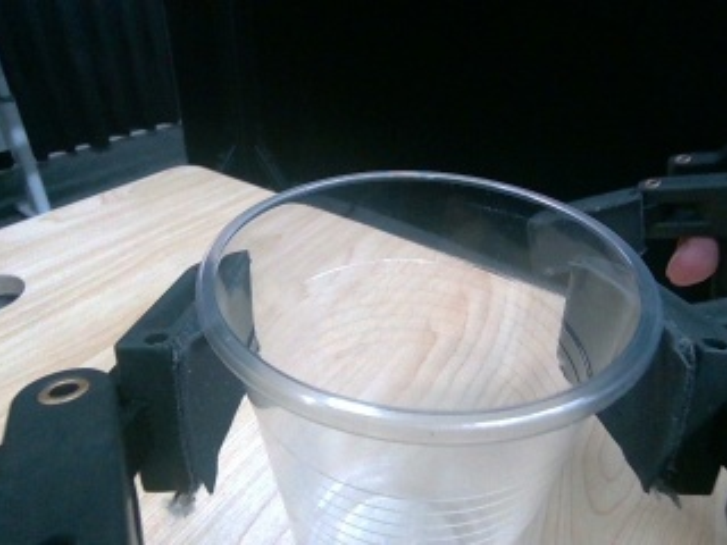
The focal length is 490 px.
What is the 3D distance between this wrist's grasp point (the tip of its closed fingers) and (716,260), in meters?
0.13

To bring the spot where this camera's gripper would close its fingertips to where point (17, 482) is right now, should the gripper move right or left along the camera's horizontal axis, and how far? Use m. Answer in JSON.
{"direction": "left", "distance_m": 0.047}

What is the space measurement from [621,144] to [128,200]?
2.276 ft

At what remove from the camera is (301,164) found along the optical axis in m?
1.28

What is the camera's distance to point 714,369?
0.208 ft

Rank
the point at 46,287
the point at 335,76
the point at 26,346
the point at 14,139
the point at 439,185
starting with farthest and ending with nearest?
the point at 14,139 > the point at 335,76 > the point at 46,287 > the point at 26,346 > the point at 439,185

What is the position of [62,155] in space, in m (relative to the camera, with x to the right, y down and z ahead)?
(-1.265, -0.492, 2.047)

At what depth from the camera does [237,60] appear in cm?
125.7

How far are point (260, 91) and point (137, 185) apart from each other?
2.879ft

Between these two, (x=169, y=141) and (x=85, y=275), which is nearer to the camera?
(x=85, y=275)

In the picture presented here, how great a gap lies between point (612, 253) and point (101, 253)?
0.39 m

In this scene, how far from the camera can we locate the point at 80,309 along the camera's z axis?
1.068ft

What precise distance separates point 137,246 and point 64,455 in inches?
14.69

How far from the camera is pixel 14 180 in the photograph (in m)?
1.82

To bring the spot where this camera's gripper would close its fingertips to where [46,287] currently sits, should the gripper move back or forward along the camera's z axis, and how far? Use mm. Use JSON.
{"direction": "forward", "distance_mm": 233}

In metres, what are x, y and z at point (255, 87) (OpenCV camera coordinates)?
(-0.282, -0.484, 1.282)

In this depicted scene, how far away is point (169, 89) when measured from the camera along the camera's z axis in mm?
2303

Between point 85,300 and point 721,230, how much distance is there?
35.7cm

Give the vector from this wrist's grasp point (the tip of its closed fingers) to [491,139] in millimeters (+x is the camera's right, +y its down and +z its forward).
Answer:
(220, -246, 772)

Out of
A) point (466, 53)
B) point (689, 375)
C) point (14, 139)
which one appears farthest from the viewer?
point (14, 139)

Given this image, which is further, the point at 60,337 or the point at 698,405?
the point at 60,337

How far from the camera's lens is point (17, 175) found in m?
1.84

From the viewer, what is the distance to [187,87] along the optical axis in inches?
55.99

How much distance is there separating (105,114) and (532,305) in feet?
7.93

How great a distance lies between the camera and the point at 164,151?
87.39 inches

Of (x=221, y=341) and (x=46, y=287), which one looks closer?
(x=221, y=341)

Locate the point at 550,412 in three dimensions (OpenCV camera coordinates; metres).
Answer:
(0.021, 0.016, 0.056)
